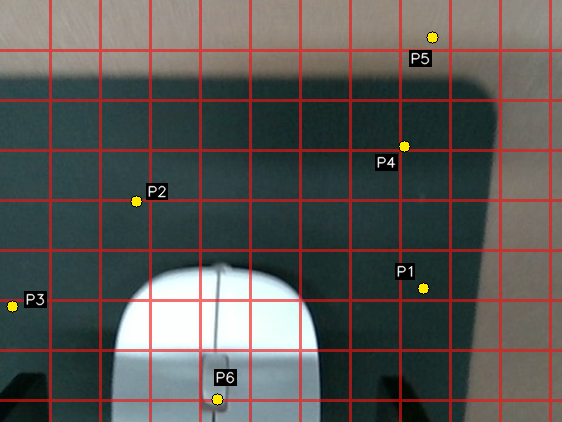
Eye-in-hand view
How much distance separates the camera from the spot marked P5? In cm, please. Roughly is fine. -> I'd estimate 15 cm.
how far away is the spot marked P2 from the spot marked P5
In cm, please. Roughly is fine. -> Best guess: 9 cm.
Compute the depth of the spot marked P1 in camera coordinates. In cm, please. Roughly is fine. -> I'd estimate 17 cm.
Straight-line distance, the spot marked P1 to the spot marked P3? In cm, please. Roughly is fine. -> Looks like 12 cm.
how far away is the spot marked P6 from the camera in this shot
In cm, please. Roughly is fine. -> Around 16 cm.
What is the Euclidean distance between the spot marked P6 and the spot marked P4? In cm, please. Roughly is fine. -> I get 9 cm.
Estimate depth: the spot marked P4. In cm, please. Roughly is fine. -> Around 16 cm.
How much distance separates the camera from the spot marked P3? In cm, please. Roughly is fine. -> It's roughly 17 cm from the lens.
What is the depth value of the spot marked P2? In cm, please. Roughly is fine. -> Around 16 cm.
